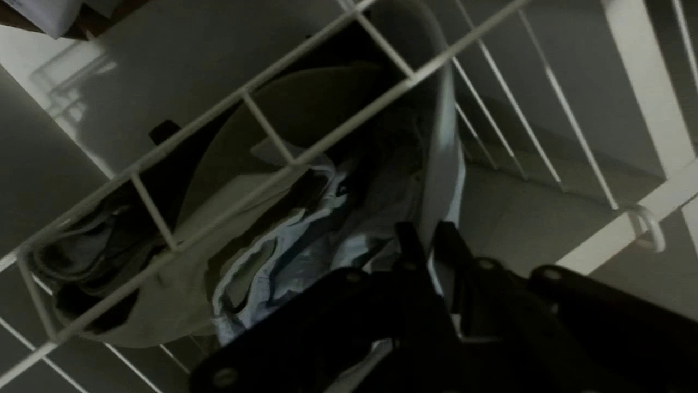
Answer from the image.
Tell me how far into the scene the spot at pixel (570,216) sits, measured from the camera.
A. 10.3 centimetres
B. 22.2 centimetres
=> B
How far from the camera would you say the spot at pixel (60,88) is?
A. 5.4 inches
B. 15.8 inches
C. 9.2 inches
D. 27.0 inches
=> B
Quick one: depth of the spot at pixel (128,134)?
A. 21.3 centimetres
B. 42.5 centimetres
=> B
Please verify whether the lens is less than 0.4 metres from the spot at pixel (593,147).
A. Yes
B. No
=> A
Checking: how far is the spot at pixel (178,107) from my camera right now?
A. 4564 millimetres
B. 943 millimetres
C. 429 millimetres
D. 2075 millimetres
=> C
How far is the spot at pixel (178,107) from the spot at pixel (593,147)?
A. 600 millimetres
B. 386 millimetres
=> B
